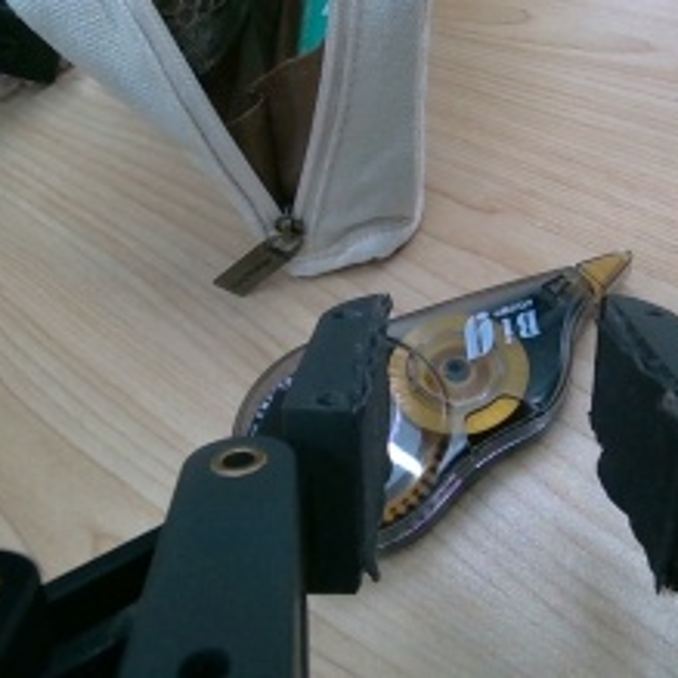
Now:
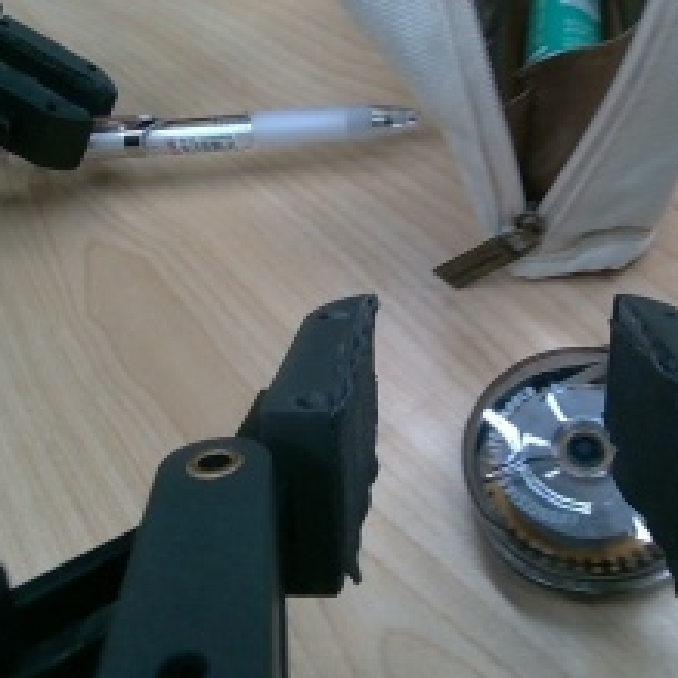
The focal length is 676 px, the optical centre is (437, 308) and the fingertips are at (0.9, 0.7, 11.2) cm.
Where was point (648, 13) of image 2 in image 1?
[331, 26]
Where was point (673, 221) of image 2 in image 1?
[437, 206]
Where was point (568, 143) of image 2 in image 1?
[301, 149]
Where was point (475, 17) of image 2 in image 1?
[174, 43]
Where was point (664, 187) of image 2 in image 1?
[403, 177]
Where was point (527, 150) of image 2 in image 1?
[276, 157]
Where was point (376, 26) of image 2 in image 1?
[85, 60]
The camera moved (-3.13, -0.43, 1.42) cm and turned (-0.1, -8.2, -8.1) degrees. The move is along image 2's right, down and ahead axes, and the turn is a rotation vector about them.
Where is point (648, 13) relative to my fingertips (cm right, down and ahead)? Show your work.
Same point in image 1: (331, 26)
Lens distortion: small
With the camera's turn undone = (331, 26) rotated by (0.1, 8.2, 8.1) degrees = (469, 22)
Shift in x = 469 - 648 = -179 px
Pixels from centre = 469 - 437 = 32 px
Depth = (focal length × move right - pixels from centre × move ahead) / shift = (676 × (-3.13) - 32 × 1.42) / (-179) = (-2115.88 - 45.44) / (-179) = -2161.32 / (-179) = 12.1 cm
Right of the camera = (x - centre x) × depth / focal length = (648 - 437) × 12.1 / 676 = 3.8 cm
Down from the camera = (y - centre y) × depth / focal length = (13 - 308) × 12.1 / 676 = -5.3 cm
From the fingertips = (right, down, depth) - fingertips = (3.8, -5.3, 12.1) - (0.9, 0.7, 11.2) = (2.9, -6.0, 0.9) cm
Between the fingers? no
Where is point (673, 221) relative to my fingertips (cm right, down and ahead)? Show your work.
Same point in image 1: (437, 206)
Lens distortion: small
With the camera's turn undone = (437, 206) rotated by (0.1, 8.2, 8.1) degrees = (549, 212)
Shift in x = 549 - 673 = -124 px
Pixels from centre = 549 - 437 = 112 px
Depth = (focal length × move right - pixels from centre × move ahead) / shift = (676 × (-3.13) - 112 × 1.42) / (-124) = (-2115.88 - 159.04) / (-124) = -2274.92 / (-124) = 18.3 cm
Right of the camera = (x - centre x) × depth / focal length = (673 - 437) × 18.3 / 676 = 6.4 cm
Down from the camera = (y - centre y) × depth / focal length = (221 - 308) × 18.3 / 676 = -2.4 cm
From the fingertips = (right, down, depth) - fingertips = (6.4, -2.4, 18.3) - (0.9, 0.7, 11.2) = (5.5, -3.1, 7.1) cm
Between the fingers? no
